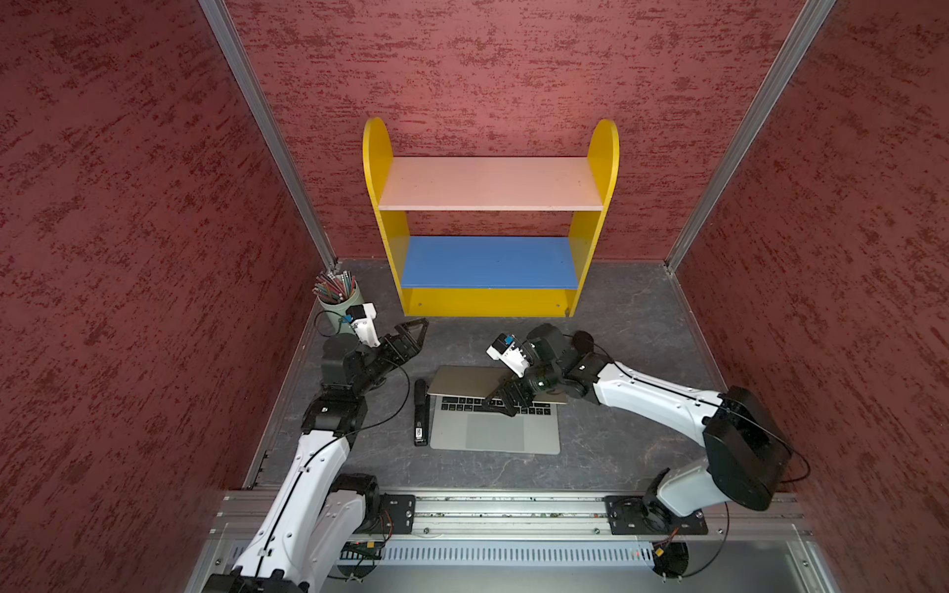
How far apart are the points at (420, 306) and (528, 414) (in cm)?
45.0
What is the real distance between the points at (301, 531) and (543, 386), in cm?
44.7
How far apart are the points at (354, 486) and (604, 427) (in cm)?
57.9
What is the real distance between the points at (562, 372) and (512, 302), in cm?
46.9
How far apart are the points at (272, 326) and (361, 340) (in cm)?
42.2
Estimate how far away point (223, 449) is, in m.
0.772
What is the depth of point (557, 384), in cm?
65.6
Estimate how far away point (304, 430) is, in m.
0.536
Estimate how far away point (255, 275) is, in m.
0.866
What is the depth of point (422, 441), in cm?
82.6
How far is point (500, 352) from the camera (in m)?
0.740
